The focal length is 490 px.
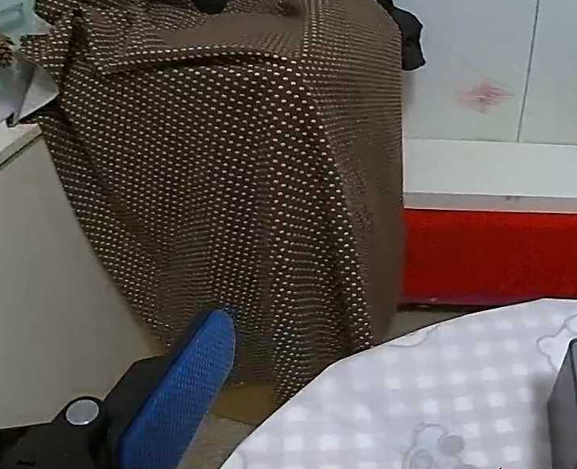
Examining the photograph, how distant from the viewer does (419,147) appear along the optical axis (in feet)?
4.266

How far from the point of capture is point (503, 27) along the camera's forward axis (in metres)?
1.108

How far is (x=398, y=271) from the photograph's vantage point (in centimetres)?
110.3

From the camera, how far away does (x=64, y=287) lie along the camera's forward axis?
78.9cm

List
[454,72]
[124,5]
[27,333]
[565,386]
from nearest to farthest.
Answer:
[565,386]
[27,333]
[124,5]
[454,72]

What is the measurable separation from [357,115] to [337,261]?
0.227 m

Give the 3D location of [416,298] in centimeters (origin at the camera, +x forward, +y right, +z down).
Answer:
(124.8, 32.8, 17.1)

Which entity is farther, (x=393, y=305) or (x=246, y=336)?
(x=393, y=305)

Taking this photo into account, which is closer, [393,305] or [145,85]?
[145,85]

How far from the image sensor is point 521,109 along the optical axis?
48.09 inches

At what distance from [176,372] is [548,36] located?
4.339 feet

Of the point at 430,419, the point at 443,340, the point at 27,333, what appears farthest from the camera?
the point at 27,333

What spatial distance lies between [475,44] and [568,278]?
673 mm

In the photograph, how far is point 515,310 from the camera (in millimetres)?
381

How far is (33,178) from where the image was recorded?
0.704 m

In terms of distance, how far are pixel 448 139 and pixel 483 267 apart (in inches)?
16.11

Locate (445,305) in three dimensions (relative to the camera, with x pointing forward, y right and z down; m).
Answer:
(1.288, 0.422, 0.202)

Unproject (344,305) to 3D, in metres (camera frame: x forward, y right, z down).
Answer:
(0.721, 0.080, 0.106)

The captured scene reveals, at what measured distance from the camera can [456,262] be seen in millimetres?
1151

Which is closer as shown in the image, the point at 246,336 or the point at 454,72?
the point at 246,336

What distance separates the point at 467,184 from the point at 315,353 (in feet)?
1.988

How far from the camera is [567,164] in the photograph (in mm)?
1145

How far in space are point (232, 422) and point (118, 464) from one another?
1016 mm
